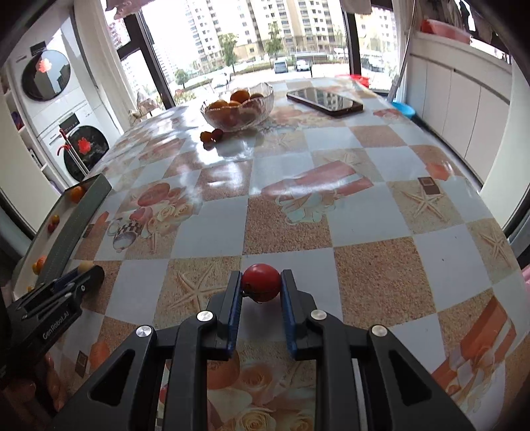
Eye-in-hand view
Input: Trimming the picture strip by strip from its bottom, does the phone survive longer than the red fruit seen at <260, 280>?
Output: yes
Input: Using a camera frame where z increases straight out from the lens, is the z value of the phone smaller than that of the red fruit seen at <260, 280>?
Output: no
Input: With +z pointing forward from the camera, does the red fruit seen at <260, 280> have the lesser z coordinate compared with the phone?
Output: yes
